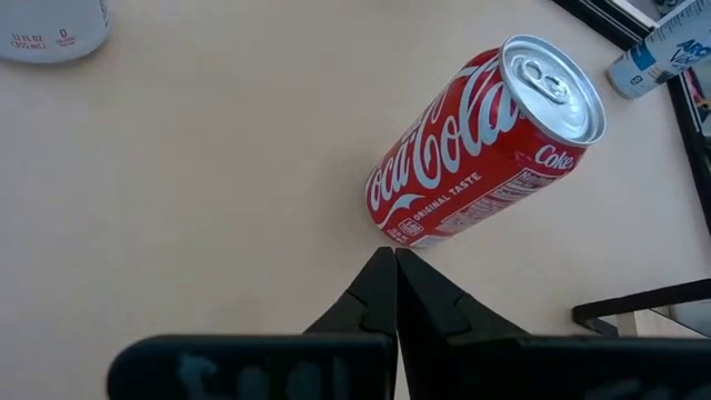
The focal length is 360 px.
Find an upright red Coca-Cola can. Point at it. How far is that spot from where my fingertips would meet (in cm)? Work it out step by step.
Where the fingertips would meet: at (393, 263), depth ≈ 10.9 cm
Upright red Coca-Cola can: at (478, 150), depth ≈ 14.7 cm
Ahead = object depth − fingertip depth = 14.7 − 10.9 = 3.8 cm
Right of the fingertips ≈ 3.8 cm
Down from the fingertips ≈ -4.0 cm
Distance = √(ahead² + right² + down²) = √(3.8² + 3.8² + (-4.0)²) = 6.7 cm
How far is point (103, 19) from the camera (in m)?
0.190
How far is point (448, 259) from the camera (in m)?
0.244
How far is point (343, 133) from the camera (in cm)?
25.2
